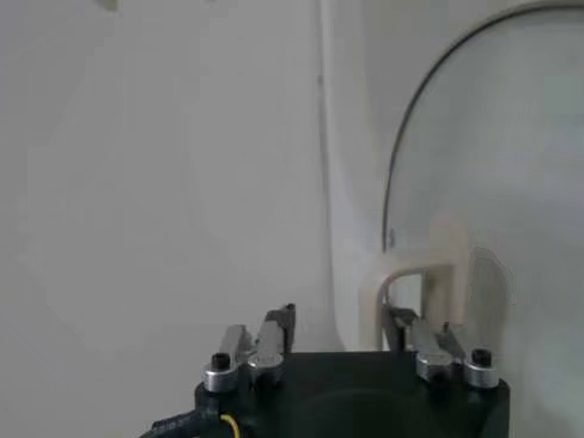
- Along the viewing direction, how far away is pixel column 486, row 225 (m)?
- It's about 0.200 m away.
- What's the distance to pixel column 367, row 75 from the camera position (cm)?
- I'd say 34.8 cm.
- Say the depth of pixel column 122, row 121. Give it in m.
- Depth: 0.504 m.
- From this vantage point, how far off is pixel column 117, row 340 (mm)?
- 574 mm.
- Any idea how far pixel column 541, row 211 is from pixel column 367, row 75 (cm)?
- Just about 23.0 cm.
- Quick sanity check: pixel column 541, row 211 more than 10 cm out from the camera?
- yep
